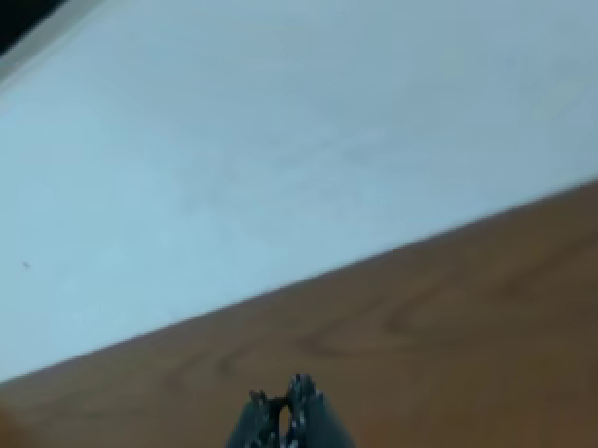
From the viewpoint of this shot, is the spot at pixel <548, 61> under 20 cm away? no
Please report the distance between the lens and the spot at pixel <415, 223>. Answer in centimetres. 61.9
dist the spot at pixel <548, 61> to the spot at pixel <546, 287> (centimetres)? 17.6
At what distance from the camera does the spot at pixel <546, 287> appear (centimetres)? 51.0
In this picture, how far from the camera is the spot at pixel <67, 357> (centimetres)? 91.3
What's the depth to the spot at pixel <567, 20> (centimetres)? 47.9
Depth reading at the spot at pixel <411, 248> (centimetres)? 65.0
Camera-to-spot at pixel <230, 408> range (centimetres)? 61.9
